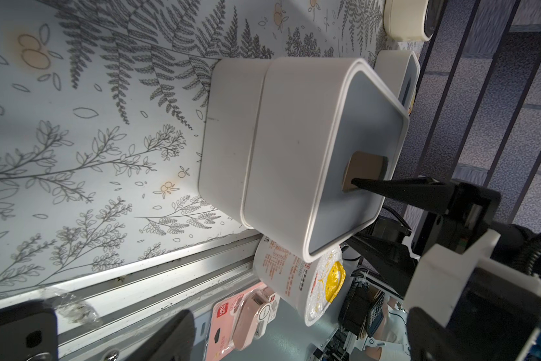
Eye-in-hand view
Input: What two moves in the plane at right angles to the fingers would put the TCP in line with the top grey-lidded box at <295, 151>?
Output: 0.1 cm to the left, 5.0 cm up
Input: Depth to the top grey-lidded box at <295, 151>, please.
Output: 13.2 cm
